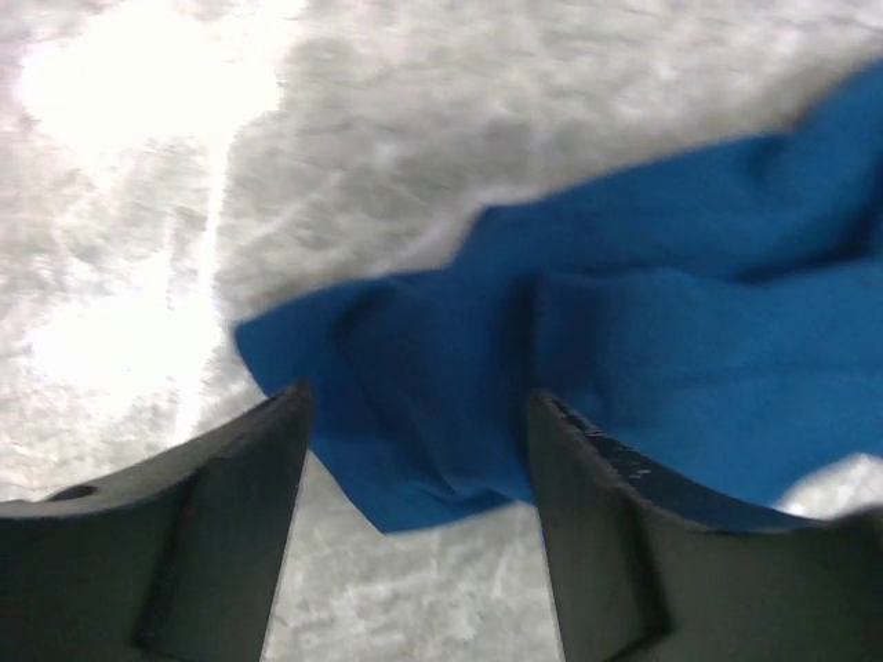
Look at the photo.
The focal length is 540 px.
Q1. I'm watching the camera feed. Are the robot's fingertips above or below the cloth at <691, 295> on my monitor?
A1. Below.

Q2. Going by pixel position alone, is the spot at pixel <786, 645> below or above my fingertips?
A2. Below.

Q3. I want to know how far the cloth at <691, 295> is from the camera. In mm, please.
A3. 140 millimeters.

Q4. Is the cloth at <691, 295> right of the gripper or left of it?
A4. Right.

